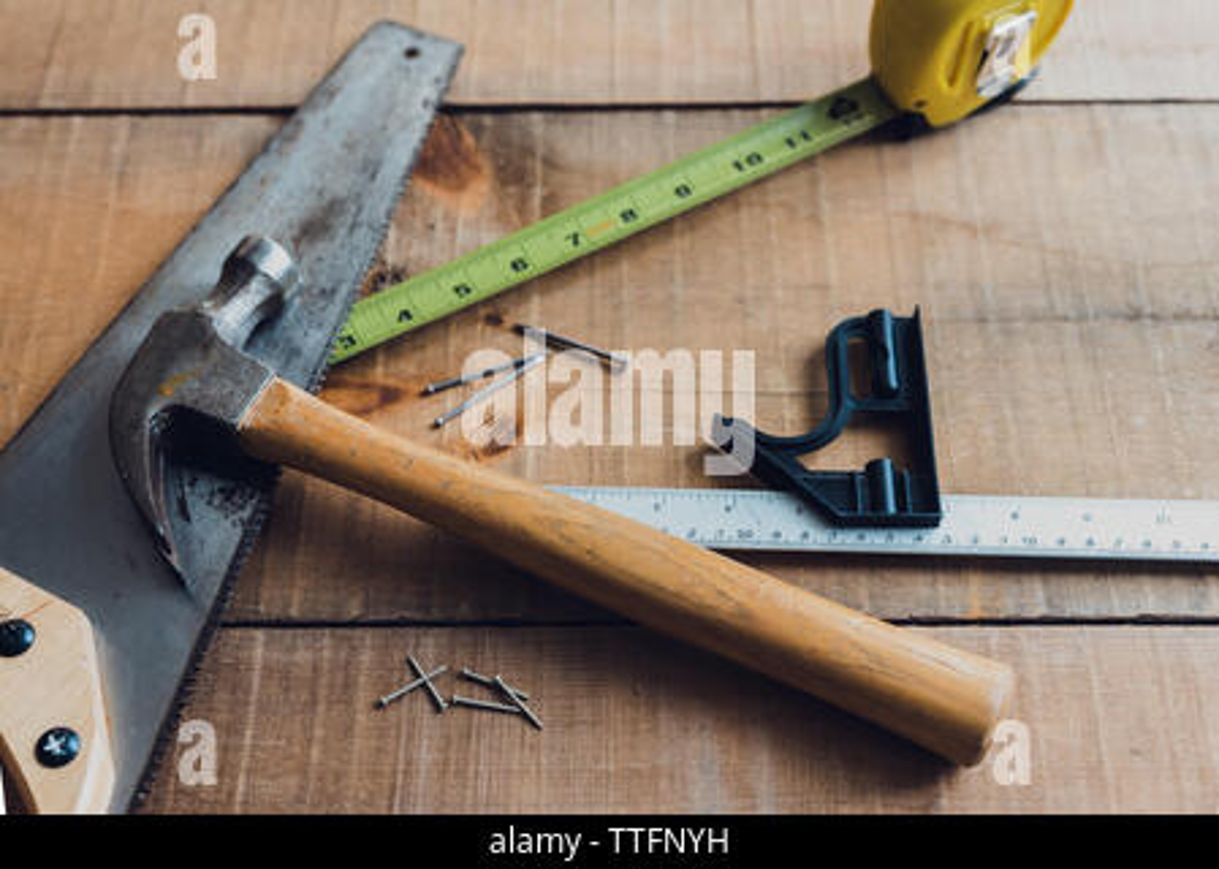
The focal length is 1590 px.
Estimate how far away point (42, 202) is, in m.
0.648
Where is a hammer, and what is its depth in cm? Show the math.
Pixel: (528, 522)
Endpoints: (137, 359), (1000, 718)
Apparent size = √((1000 − 137)² + (718 − 359)²) = 935 px
Real size ≈ 32.0 cm
Distance from the camera = focal length × real size / apparent size = 1590 × 32.0 / 935 = 54.4 cm
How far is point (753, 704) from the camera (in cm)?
56.7
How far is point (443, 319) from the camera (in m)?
0.628
